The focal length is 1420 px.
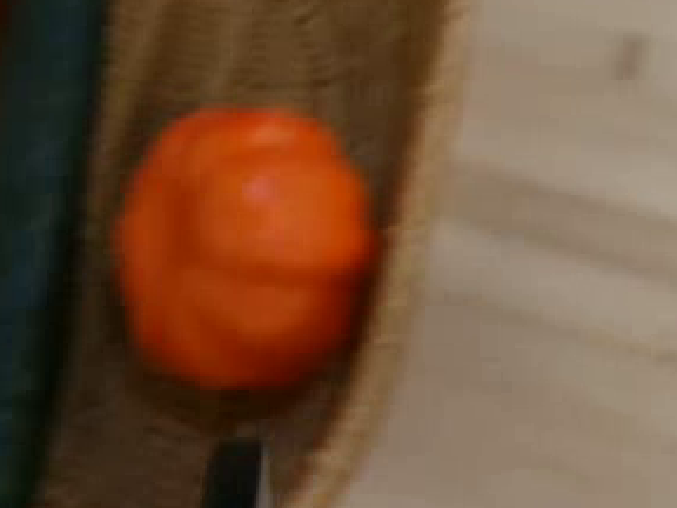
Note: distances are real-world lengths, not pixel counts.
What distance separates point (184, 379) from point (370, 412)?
68 mm

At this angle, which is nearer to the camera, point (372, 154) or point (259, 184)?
point (259, 184)

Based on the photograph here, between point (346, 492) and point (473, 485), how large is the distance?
0.122 ft

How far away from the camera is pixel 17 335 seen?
1.306 feet

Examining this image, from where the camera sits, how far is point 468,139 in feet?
1.557

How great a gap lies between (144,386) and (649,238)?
16.5 centimetres

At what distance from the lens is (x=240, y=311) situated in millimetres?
377

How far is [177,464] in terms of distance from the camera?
0.419 m

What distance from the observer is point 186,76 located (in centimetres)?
49.0

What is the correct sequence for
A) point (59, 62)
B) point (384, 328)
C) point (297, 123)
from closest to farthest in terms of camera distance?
point (384, 328), point (297, 123), point (59, 62)

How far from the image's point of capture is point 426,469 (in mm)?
420

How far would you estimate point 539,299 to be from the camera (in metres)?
0.444

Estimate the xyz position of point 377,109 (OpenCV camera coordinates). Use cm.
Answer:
(1.3, -4.8, 46.6)

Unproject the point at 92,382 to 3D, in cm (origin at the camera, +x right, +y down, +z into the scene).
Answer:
(-7.5, 3.9, 43.5)

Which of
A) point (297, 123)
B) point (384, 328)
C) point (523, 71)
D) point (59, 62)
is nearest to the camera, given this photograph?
point (384, 328)

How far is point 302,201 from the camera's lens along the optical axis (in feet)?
1.242

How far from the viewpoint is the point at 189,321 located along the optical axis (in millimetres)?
384

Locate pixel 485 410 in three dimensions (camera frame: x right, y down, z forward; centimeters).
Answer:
(4.4, 4.7, 42.7)

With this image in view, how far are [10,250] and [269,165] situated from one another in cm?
8.3

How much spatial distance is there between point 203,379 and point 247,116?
7.4 centimetres

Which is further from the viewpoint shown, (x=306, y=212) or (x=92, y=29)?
(x=92, y=29)

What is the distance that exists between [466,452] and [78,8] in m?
0.183

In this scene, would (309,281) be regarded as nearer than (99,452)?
Yes
